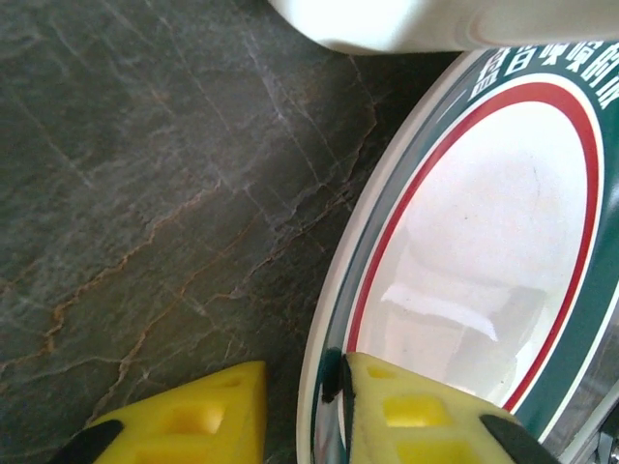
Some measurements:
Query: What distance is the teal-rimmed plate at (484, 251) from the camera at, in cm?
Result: 12.3 cm.
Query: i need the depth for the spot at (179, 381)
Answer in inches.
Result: 3.2 in.
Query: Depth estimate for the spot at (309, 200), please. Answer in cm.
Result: 8.6 cm.
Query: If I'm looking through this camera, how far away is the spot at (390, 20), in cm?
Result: 5.7 cm.
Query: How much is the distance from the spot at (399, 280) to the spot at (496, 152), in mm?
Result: 47 mm.
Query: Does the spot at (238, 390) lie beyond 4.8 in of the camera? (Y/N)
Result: N.
